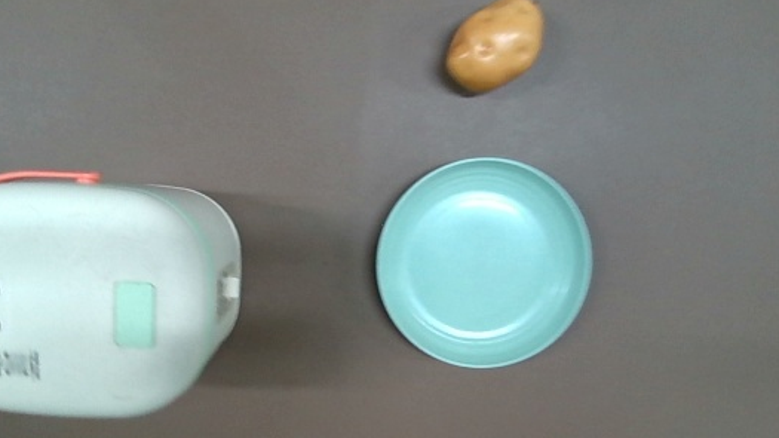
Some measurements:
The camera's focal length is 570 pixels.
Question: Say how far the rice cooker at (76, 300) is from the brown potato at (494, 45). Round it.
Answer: Approximately 37 cm

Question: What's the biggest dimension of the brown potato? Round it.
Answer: Approximately 9 cm

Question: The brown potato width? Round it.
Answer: Approximately 6 cm

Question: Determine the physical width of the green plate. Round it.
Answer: Approximately 20 cm

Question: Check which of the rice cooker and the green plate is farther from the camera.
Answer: The green plate

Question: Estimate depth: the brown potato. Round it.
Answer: Approximately 48 cm

